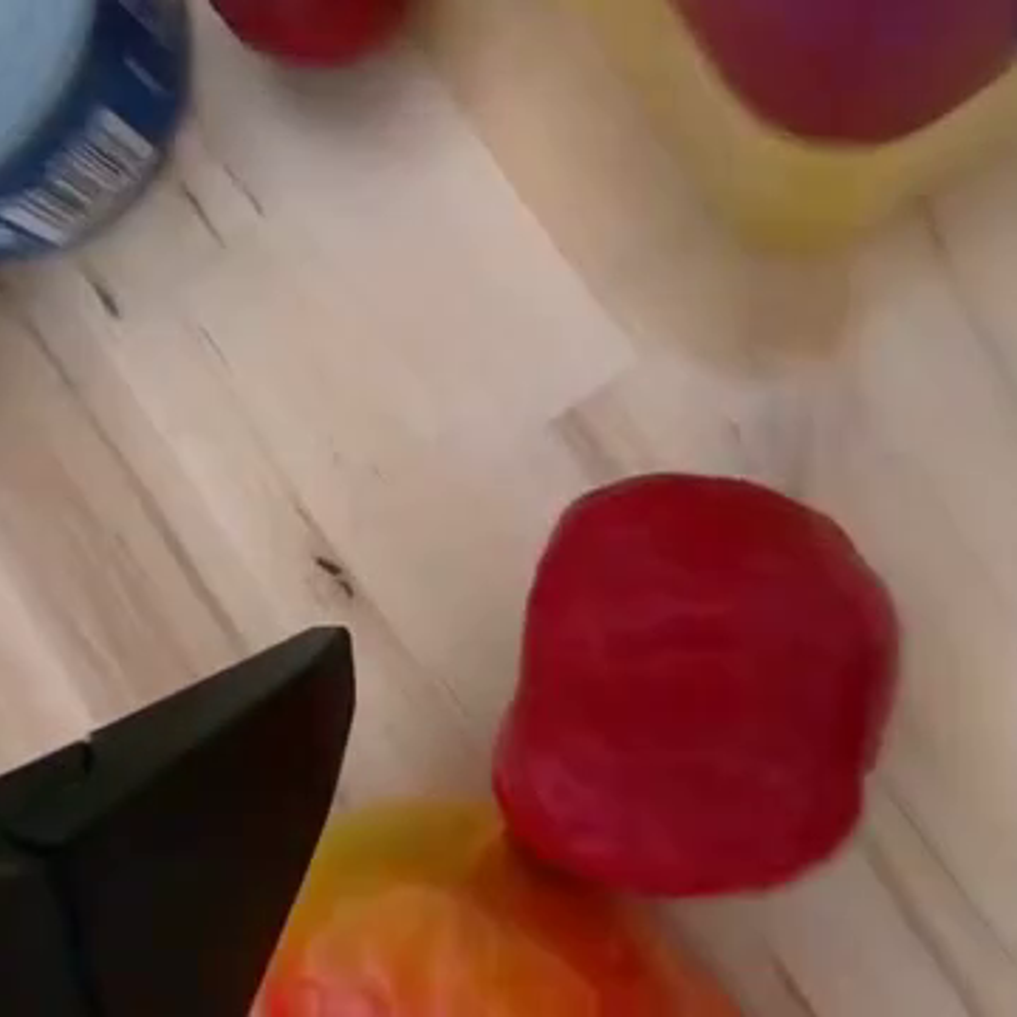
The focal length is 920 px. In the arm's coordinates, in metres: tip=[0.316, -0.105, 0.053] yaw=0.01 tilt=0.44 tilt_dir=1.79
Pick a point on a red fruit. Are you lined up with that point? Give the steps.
Red fruit: at (690, 744)
Going straight down, the gripper lands at: (695, 663)
Offset right in the picture ≈ 0.000 m
Offset up in the picture ≈ -0.010 m
Picture right, in the arm's axes = (cos(yaw), sin(yaw)) = (cos(0.01), sin(0.01)) = (1.000, 0.010)
Picture up, in the arm's axes = (-sin(yaw), cos(yaw)) = (-0.010, 1.000)
Move = offset right * picture right + offset up * picture up = 0.000 * (1.000, 0.010) + (-0.010) * (-0.010, 1.000) = (0.000, -0.010) m
Goal = tip + move = (0.316, -0.105) + (0.000, -0.010) = (0.316, -0.115) m
Length of the move = sqrt(0.000^2 + (-0.010)^2) = 0.010 m
Lined up (within 0.02 m)? 0.010 < 0.02, so yes
